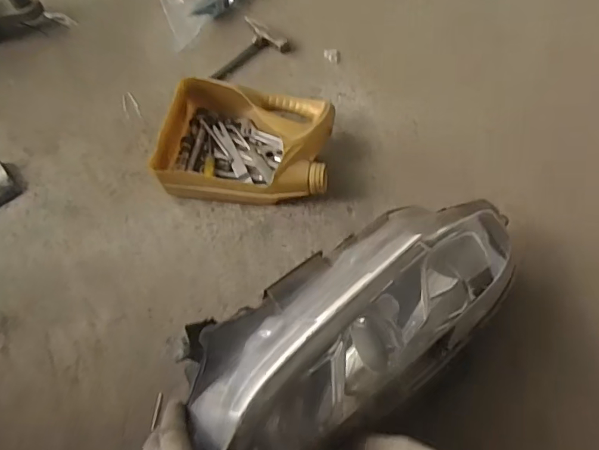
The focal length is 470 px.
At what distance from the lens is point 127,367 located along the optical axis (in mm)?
733

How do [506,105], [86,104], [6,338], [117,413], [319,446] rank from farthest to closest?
[86,104] → [506,105] → [6,338] → [117,413] → [319,446]

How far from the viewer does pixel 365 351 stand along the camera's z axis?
0.558 m

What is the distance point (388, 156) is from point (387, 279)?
1.226ft

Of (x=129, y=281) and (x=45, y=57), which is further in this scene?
(x=45, y=57)

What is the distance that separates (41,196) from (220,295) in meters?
0.403

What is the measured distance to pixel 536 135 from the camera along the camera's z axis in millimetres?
833

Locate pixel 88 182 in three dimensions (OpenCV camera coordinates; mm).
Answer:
(-386, -81, 903)

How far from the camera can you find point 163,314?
0.758 meters

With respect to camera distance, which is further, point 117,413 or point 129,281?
point 129,281

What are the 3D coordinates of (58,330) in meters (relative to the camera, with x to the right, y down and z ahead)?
(-0.365, 0.159, 0.772)

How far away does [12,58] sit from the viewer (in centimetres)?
106.8

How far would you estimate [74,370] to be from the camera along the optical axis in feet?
2.433

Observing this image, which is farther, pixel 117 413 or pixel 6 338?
pixel 6 338

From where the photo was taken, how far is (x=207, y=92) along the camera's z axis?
0.896 meters

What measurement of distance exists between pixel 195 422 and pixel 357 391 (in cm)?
17.7

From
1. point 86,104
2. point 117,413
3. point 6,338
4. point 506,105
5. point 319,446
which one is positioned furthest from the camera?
point 86,104

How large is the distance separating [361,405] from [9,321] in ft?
1.879

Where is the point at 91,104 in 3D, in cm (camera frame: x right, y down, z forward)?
(-43.4, -25.6, 101.5)

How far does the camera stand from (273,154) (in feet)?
2.836

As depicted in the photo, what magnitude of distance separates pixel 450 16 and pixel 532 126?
1.100 ft

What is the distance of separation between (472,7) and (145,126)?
75.3cm

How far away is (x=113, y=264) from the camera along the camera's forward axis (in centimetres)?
81.6
